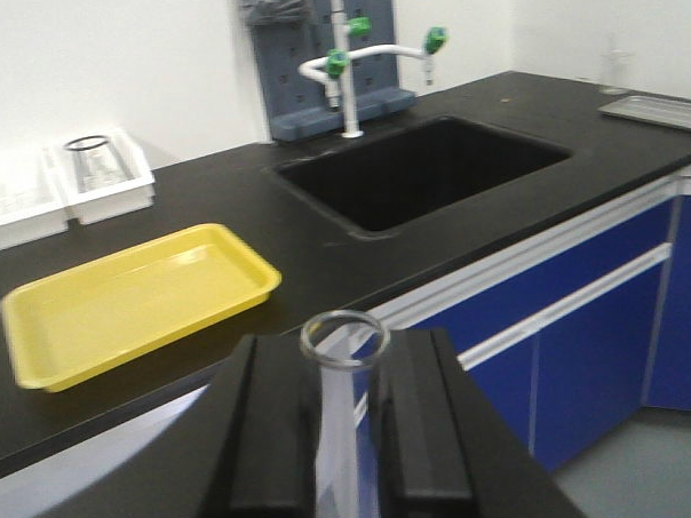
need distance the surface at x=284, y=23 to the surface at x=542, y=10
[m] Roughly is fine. 0.8 metres
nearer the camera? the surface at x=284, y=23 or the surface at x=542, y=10 The surface at x=284, y=23
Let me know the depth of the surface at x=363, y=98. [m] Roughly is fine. 1.5 metres
